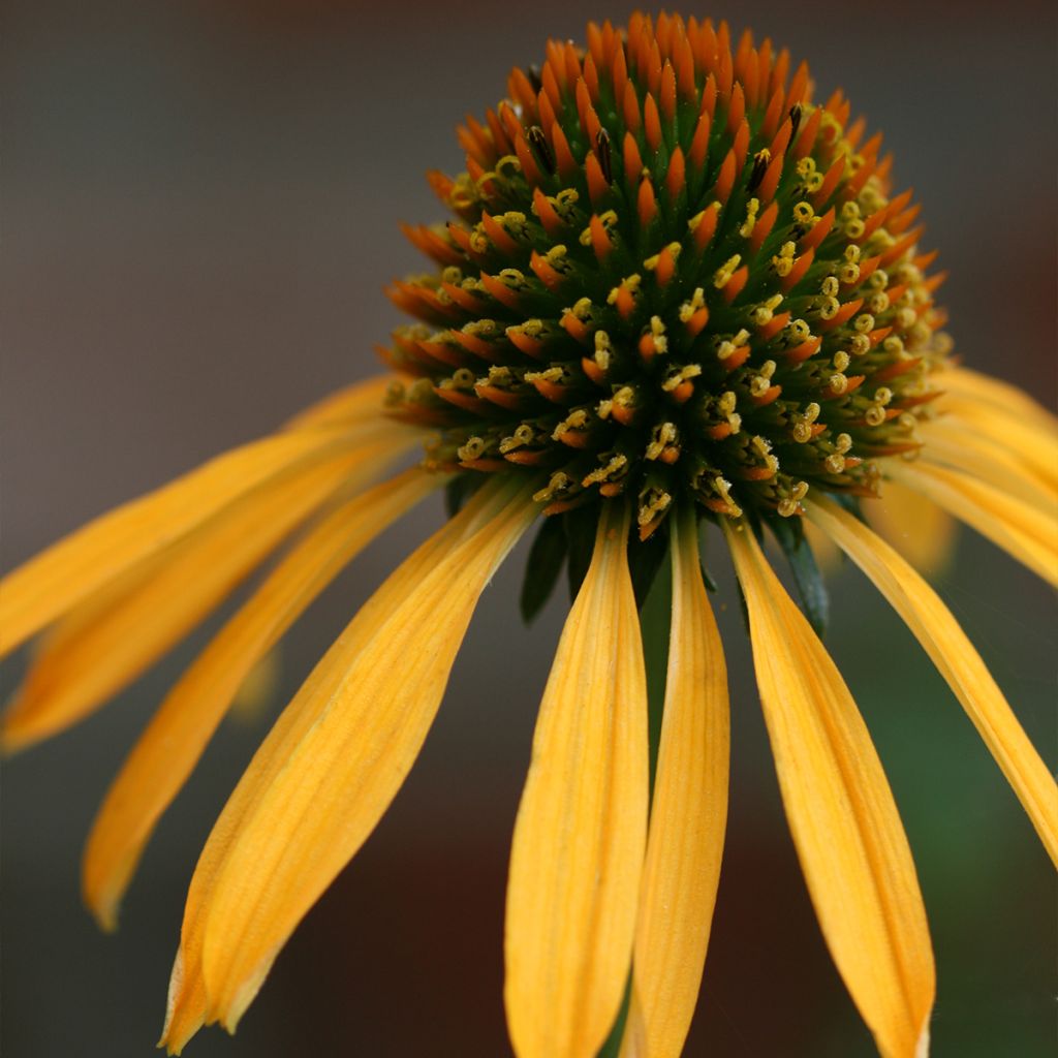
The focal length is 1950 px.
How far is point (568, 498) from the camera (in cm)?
12.4
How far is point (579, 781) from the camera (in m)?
0.10
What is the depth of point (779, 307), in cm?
12.8
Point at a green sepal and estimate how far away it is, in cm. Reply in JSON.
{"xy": [803, 571], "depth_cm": 12.5}
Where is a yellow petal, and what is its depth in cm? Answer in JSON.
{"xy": [281, 747], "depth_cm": 11.2}
